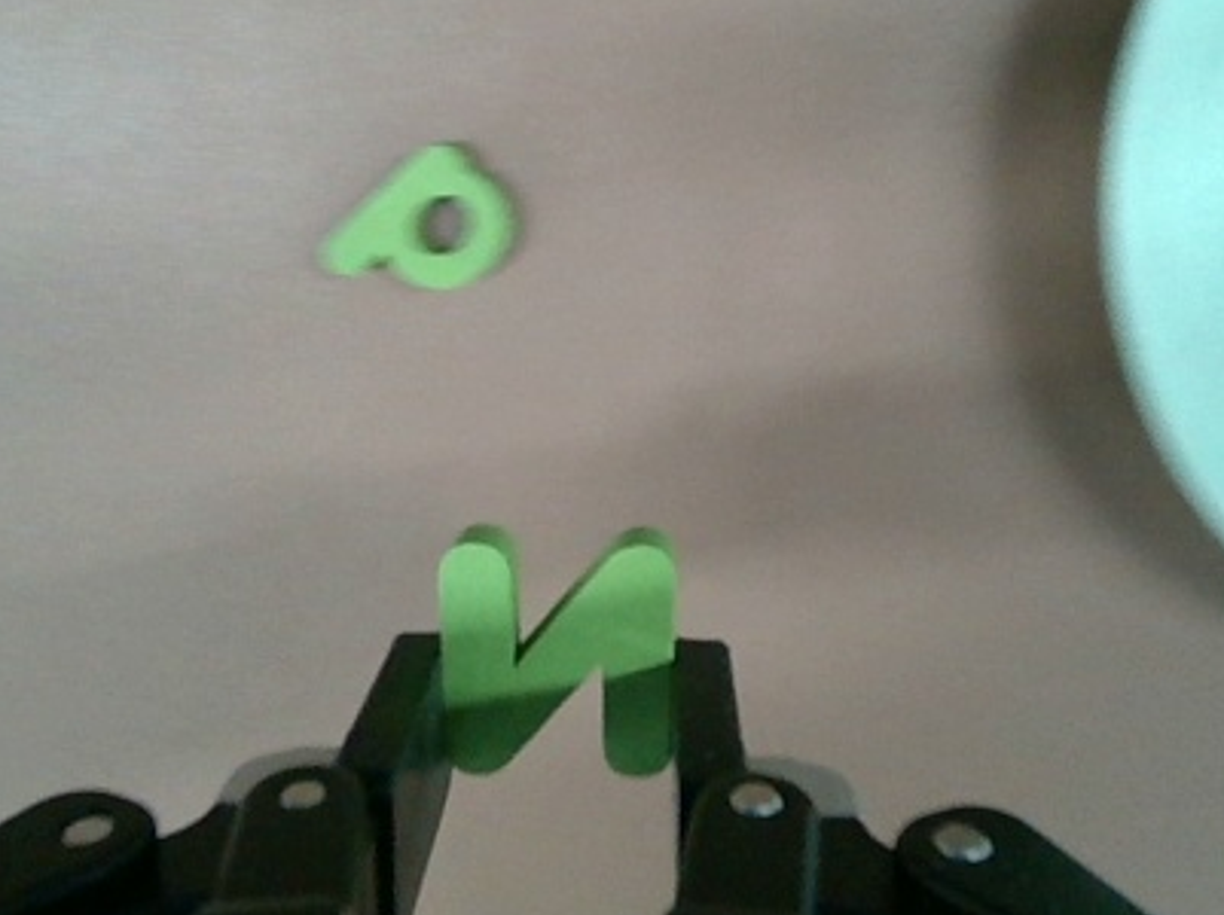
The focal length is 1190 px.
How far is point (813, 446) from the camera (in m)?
0.235
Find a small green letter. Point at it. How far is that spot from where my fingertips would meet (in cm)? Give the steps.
Where the fingertips would meet: pixel (558, 740), depth ≈ 16.4 cm
Small green letter: pixel (612, 629), depth ≈ 14.9 cm
Ahead = object depth − fingertip depth = 14.9 − 16.4 = -1.5 cm
Right of the fingertips ≈ 0.8 cm
Down from the fingertips ≈ -2.0 cm
Distance = √(ahead² + right² + down²) = √((-1.5)² + 0.8² + (-2.0)²) = 2.6 cm
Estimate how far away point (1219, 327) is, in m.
0.217
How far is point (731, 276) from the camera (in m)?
0.228
